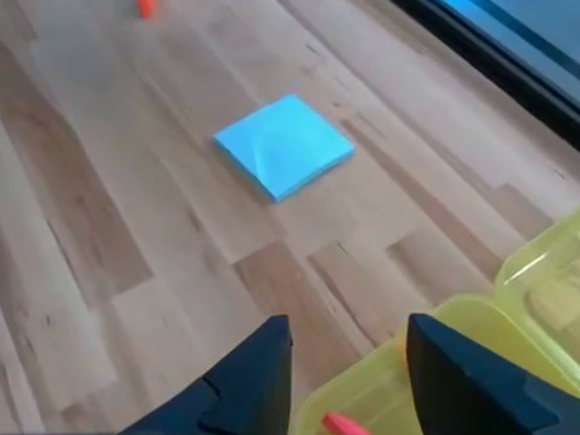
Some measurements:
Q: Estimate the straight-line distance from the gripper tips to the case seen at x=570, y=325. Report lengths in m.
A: 0.241 m
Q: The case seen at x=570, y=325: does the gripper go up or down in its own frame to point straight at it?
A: down
